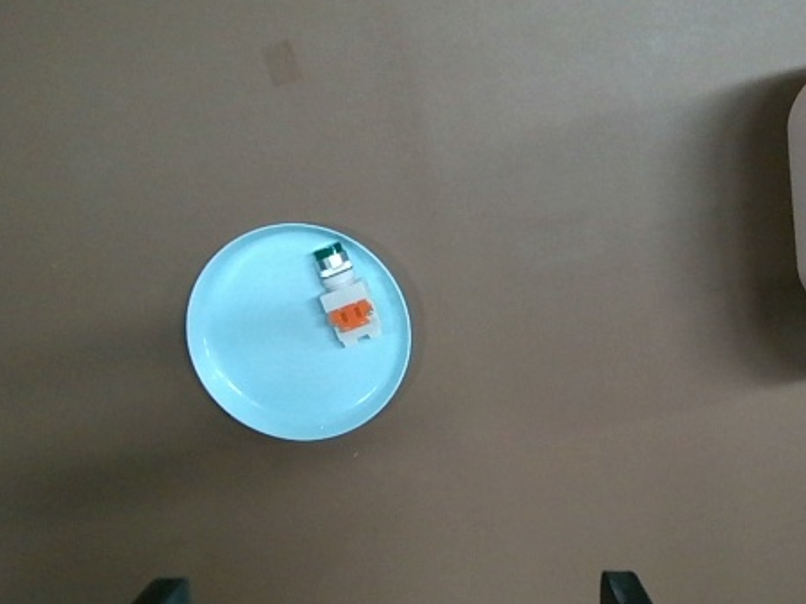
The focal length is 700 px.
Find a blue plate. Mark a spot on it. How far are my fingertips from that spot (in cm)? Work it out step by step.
Where the fingertips would meet: pixel (400, 589), depth ≈ 16.4 cm
Blue plate: pixel (268, 356), depth ≈ 58.5 cm
Forward = object depth - fingertip depth = 58.5 - 16.4 = 42.1 cm
Right of the fingertips ≈ -13.7 cm
Down from the fingertips ≈ -3.8 cm
Total distance = sqrt(forward^2 + right^2 + down^2) = sqrt(42.1^2 + (-13.7)^2 + (-3.8)^2) = 44.4 cm
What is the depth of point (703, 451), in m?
0.615
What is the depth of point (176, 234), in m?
0.563
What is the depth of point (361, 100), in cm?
54.0
